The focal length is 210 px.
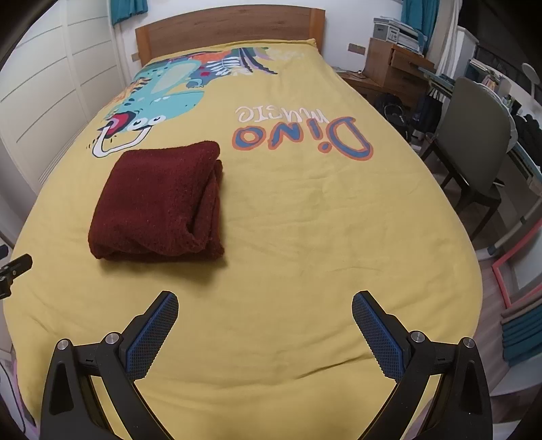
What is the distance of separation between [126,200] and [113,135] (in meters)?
0.487

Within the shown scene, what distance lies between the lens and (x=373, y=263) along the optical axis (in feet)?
0.963

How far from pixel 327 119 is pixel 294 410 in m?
0.669

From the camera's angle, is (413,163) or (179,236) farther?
(413,163)

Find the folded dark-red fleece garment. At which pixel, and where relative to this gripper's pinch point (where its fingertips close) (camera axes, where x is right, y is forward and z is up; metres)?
(159, 203), offset (-0.159, 0.147, 0.078)

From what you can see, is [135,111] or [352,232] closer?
[352,232]

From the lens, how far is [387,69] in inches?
40.78

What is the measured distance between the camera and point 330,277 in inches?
11.17

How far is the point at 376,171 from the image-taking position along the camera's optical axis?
40.8 centimetres

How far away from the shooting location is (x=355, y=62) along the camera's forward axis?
4.233 feet

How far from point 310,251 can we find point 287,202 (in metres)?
0.097

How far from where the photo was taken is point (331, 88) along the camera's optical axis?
0.735 metres

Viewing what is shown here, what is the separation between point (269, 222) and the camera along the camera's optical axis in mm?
333

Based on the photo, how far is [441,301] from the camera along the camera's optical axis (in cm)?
25.2

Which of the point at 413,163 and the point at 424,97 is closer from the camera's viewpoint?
the point at 413,163

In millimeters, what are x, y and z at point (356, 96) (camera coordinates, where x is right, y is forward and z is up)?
(386, 715, 589)

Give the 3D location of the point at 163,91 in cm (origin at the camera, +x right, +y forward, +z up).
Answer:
(-48.4, 72.7, 65.2)

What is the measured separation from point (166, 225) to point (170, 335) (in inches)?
5.86
